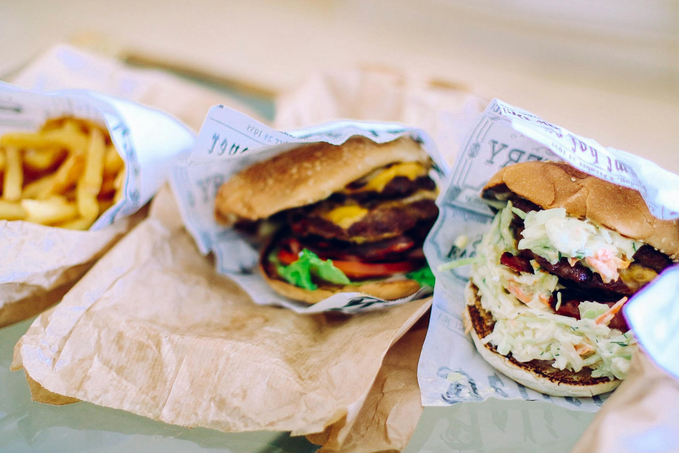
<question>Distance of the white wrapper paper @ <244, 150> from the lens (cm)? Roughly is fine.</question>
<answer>Around 28 cm.</answer>
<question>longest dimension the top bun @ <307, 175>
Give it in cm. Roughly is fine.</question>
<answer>About 12 cm.</answer>
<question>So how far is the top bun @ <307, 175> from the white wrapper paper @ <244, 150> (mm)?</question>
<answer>About 37 mm apart.</answer>
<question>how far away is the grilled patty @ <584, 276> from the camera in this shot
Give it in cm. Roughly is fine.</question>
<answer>Estimated at 22 cm.</answer>
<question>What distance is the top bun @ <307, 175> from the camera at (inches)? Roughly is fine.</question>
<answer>I'd say 11 in.</answer>
